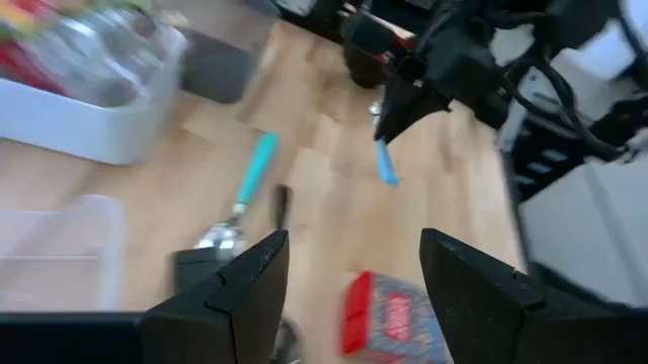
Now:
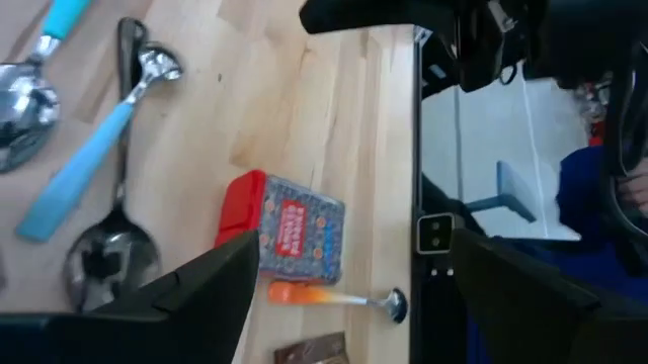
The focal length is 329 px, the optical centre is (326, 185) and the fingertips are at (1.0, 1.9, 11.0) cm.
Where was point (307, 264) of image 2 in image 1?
[416, 347]
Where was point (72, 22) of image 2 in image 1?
[252, 193]
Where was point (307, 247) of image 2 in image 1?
[414, 332]
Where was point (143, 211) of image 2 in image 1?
[289, 307]
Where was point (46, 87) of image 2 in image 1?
[238, 233]
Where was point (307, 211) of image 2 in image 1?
[411, 302]
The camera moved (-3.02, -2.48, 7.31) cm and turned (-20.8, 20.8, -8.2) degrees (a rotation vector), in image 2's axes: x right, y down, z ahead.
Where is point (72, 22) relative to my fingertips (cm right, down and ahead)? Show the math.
Match in image 1: (252, 193)
Lens distortion: small, but the shift is too small to rely on once the turn is undone
Depth by eye ≈ 19.5 cm
Right of the camera ≈ -15.3 cm
Down from the camera ≈ -9.8 cm
Offset = (right, down, depth) − fingertips = (-15.3, -9.8, 19.5) − (1.0, 1.9, 11.0) = (-16.3, -11.7, 8.5) cm
Is that point where the fingertips would close? no
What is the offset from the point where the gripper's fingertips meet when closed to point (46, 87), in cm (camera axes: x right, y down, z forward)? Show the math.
Match in image 1: (238, 233)
Lens distortion: small
Corrected for the turn = (238, 233) rotated by (20.8, -20.8, 8.2) degrees = (86, 82)
Disparity in x = 86 − 46 = 40 px
Pixels from centre = 86 − 326 = -240 px
Depth = (focal length × move right − pixels from centre × move ahead) ÷ disparity = (329 × (-3.02) − (-240) × 7.31) ÷ 40 = (-993.58 − (-1754.4)) ÷ 40 = 760.82 ÷ 40 = 19.0 cm
Right of the camera ≈ -16.5 cm
Down from the camera ≈ -5.7 cm
Offset = (right, down, depth) − fingertips = (-16.5, -5.7, 19.0) − (1.0, 1.9, 11.0) = (-17.5, -7.6, 8.0) cm
Is that point where the fingertips would close? no
